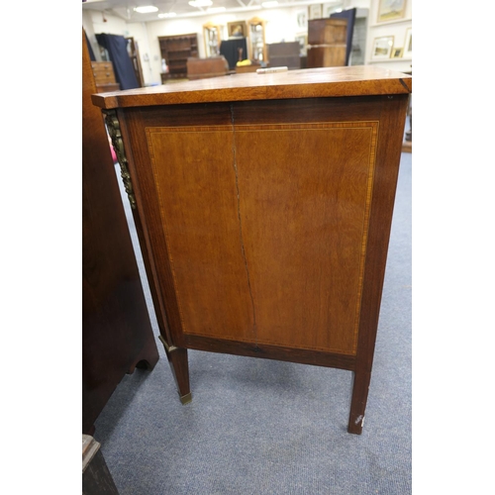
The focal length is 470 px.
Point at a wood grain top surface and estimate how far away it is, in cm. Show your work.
Location: (263, 86)
Edges: (94, 98), (409, 77)
Size in the image = √((409 − 94)² + (98 − 77)²) = 316 px
True size ≈ 56.0 cm
Depth = focal length × true size ÷ size in the image = 470 × 56.0 ÷ 316 = 83.3 cm
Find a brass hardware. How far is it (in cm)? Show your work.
Location: (120, 152)
Edges: (109, 110), (134, 209)
Size in the image = √((134 − 109)² + (209 − 110)²) = 102 px
True size ≈ 19.9 cm
Depth = focal length × true size ÷ size in the image = 470 × 19.9 ÷ 102 = 91.7 cm
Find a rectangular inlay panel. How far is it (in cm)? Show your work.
Location: (267, 229)
Edges: (226, 126), (319, 349)
Size in the image = √((319 − 226)² + (349 − 126)²) = 242 px
True size ≈ 48.1 cm
Depth = focal length × true size ÷ size in the image = 470 × 48.1 ÷ 242 = 93.4 cm
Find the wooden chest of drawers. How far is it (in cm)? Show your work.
Location: (264, 212)
Edges: (238, 75), (350, 432)
Size in the image = √((350 − 238)² + (432 − 75)²) = 374 px
True size ≈ 73.2 cm
Depth = focal length × true size ÷ size in the image = 470 × 73.2 ÷ 374 = 92.0 cm
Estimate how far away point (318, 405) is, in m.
1.237
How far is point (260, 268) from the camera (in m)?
0.979
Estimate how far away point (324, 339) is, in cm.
101.5
